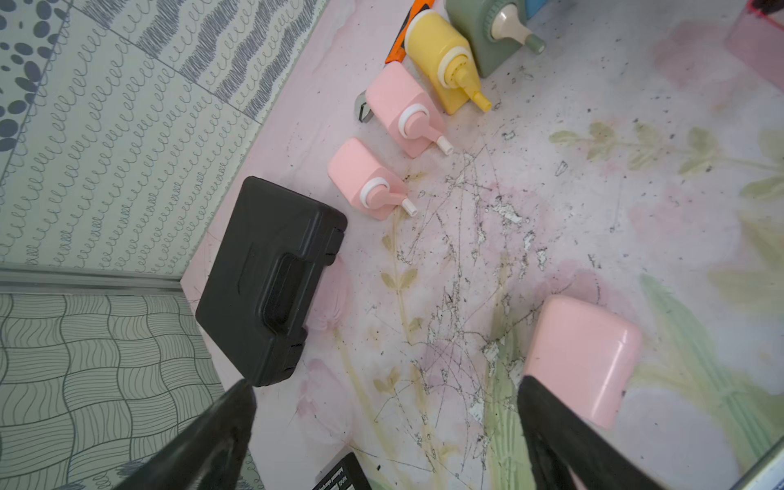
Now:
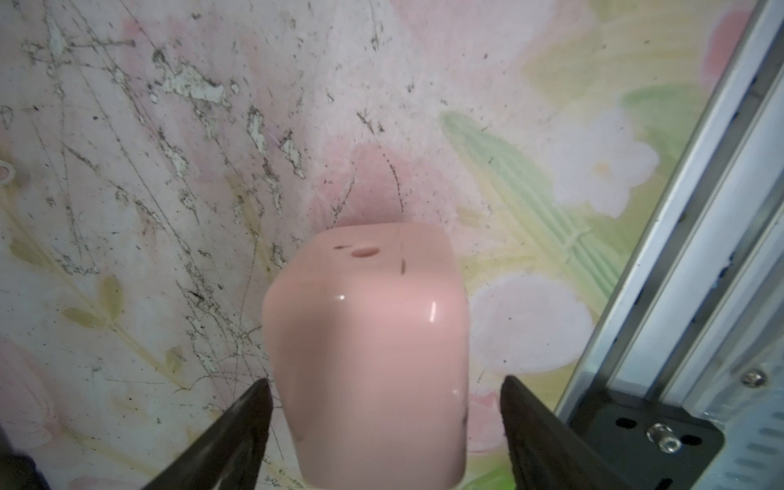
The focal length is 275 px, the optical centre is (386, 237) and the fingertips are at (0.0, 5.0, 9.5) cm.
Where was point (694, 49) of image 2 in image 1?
out of view
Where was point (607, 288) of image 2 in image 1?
[757, 449]
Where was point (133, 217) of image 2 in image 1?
[444, 250]
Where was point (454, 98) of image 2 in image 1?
[652, 270]
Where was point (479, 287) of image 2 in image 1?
[636, 387]
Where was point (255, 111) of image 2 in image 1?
[532, 232]
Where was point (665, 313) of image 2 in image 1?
out of view
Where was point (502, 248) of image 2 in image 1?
[663, 369]
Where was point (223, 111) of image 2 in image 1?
[516, 226]
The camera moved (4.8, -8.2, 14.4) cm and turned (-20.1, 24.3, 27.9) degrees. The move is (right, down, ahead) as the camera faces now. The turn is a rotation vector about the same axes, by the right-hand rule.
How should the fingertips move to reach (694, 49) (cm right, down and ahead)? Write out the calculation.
In image 1: out of view, so can't triangulate
Depth ≈ 10.8 cm
Right of the camera ≈ 12.2 cm
Down from the camera ≈ -6.9 cm
Offset = (right, down, depth) - fingertips = (12.2, -6.9, 10.8) - (0.0, 5.0, 9.5) = (12.2, -11.9, 1.3) cm
Between the fingers? no
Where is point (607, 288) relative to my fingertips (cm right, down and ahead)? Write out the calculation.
In image 1: (757, 449)
Lens distortion: small, but non-square pixels can throw off triangulation
Depth ≈ 13.8 cm
Right of the camera ≈ 11.1 cm
Down from the camera ≈ 2.4 cm
Offset = (right, down, depth) - fingertips = (11.1, 2.4, 13.8) - (0.0, 5.0, 9.5) = (11.1, -2.6, 4.3) cm
Between the fingers? no
